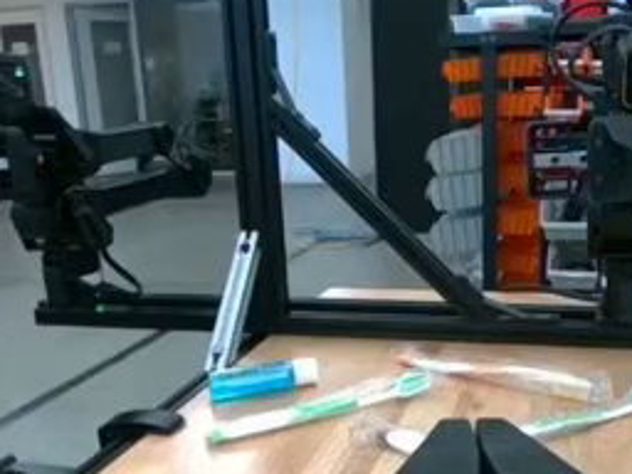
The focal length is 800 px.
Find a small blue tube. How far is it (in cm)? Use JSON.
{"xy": [238, 383], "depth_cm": 66.2}
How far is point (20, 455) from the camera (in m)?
2.38
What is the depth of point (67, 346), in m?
3.29
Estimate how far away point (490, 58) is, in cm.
260.3
